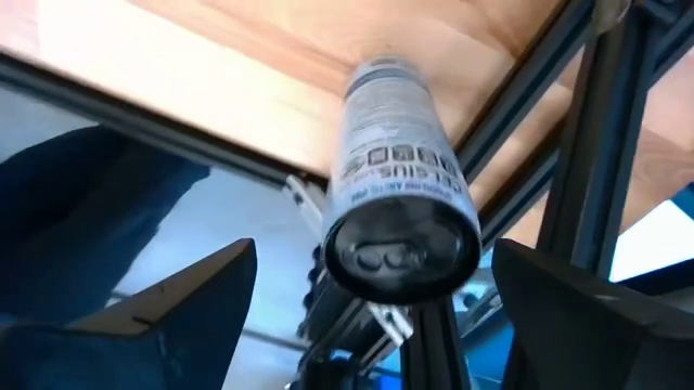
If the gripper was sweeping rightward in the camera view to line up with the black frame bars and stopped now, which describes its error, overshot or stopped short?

stopped short

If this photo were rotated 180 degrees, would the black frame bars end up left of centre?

yes

